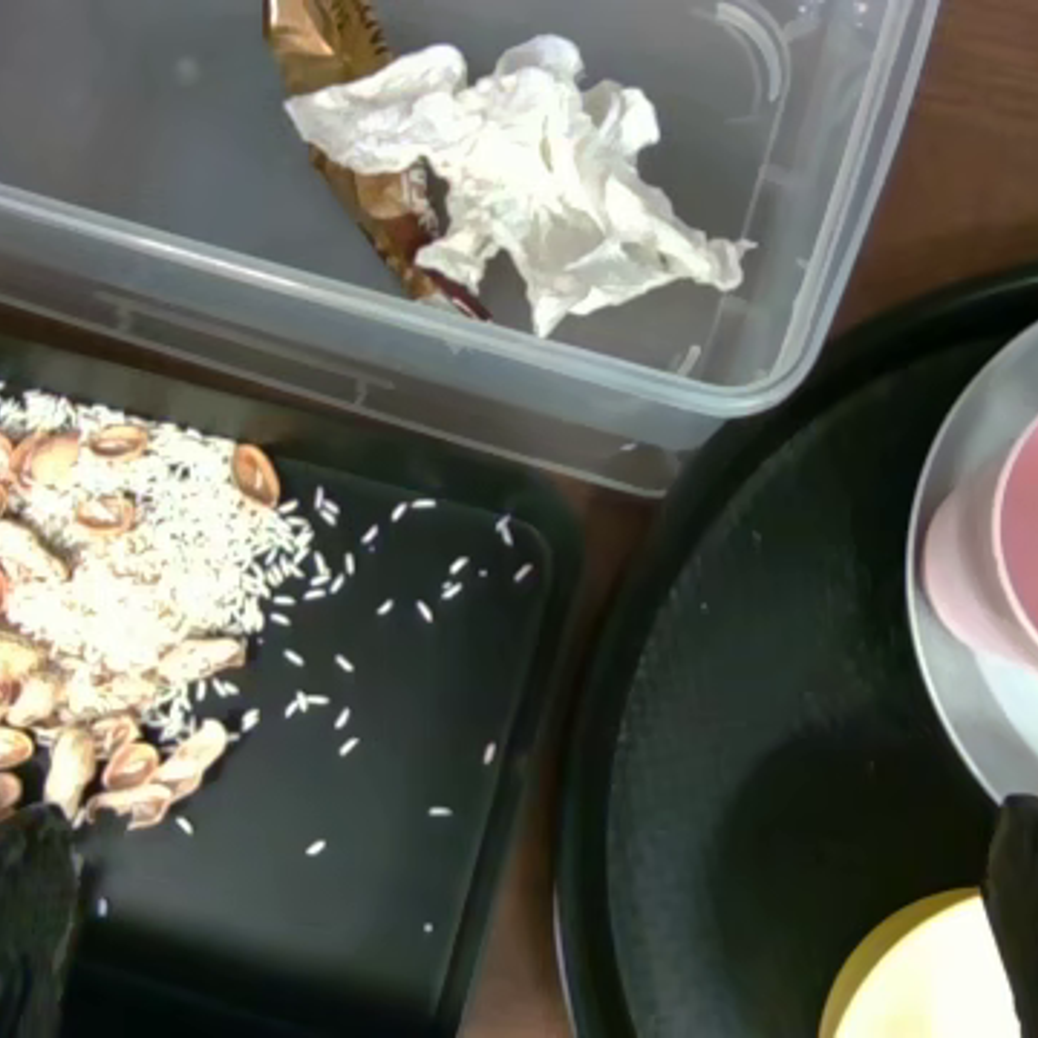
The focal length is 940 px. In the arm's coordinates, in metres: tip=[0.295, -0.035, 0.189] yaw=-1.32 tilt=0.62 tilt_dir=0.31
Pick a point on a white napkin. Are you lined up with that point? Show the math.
White napkin: pixel (529, 142)
Where the gripper would land if lowered straight down: (564, 739)
Offset right in the picture ~ -0.009 m
Offset up in the picture ~ 0.170 m
Picture right, in the arm's axes = (cos(yaw), sin(yaw)) = (cos(-1.32), sin(-1.32)) = (0.248, -0.969)
Picture up, in the arm's axes = (-sin(yaw), cos(yaw)) = (0.969, 0.248)
Move = offset right * picture right + offset up * picture up = -0.009 * (0.248, -0.969) + 0.170 * (0.969, 0.248) = (0.162, 0.051) m
Target = tip + move = (0.295, -0.035) + (0.162, 0.051) = (0.457, 0.016) m
Length of the move = sqrt(0.162**2 + 0.051**2) = 0.170 m
Lined up (within 0.02 m)? 0.170 >= 0.02, so no
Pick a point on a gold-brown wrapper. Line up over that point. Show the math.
Gold-brown wrapper: pixel (338, 56)
Where the gripper would land if lowered straight down: (564, 739)
Offset right in the picture ~ -0.073 m
Offset up in the picture ~ 0.216 m
Picture right, in the arm's axes = (cos(yaw), sin(yaw)) = (cos(-1.32), sin(-1.32)) = (0.248, -0.969)
Picture up, in the arm's axes = (-sin(yaw), cos(yaw)) = (0.969, 0.248)
Move = offset right * picture right + offset up * picture up = -0.073 * (0.248, -0.969) + 0.216 * (0.969, 0.248) = (0.191, 0.124) m
Target = tip + move = (0.295, -0.035) + (0.191, 0.124) = (0.486, 0.089) m
Length of the move = sqrt(0.191**2 + 0.124**2) = 0.228 m
Lined up to begin with (within 0.02 m)? 0.228 >= 0.02, so no
